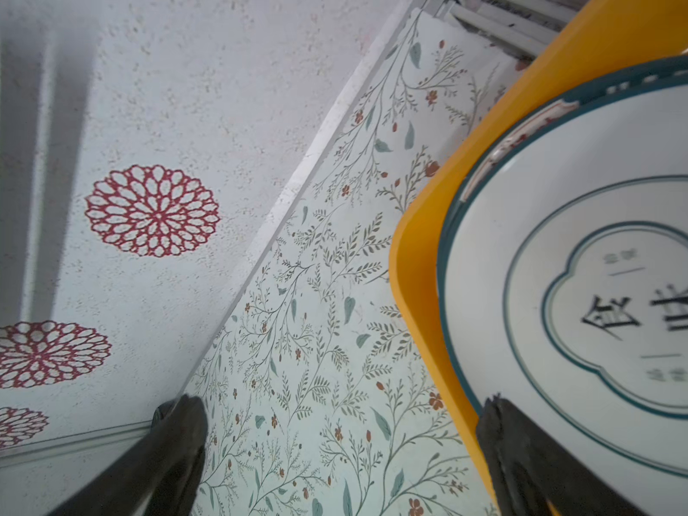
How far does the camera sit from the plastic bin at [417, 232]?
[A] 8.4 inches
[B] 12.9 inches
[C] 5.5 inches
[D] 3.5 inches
[A] 8.4 inches
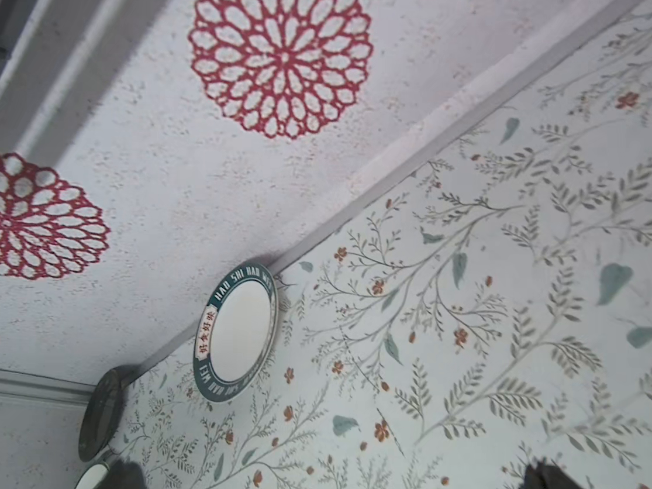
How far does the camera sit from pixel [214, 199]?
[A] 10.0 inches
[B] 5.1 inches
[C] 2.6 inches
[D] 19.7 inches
[D] 19.7 inches
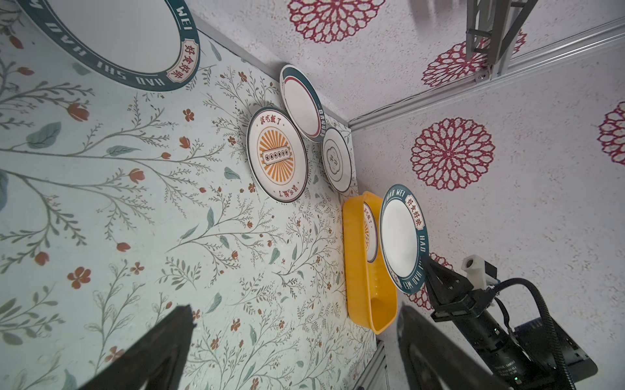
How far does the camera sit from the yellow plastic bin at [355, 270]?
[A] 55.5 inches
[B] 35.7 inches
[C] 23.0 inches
[C] 23.0 inches
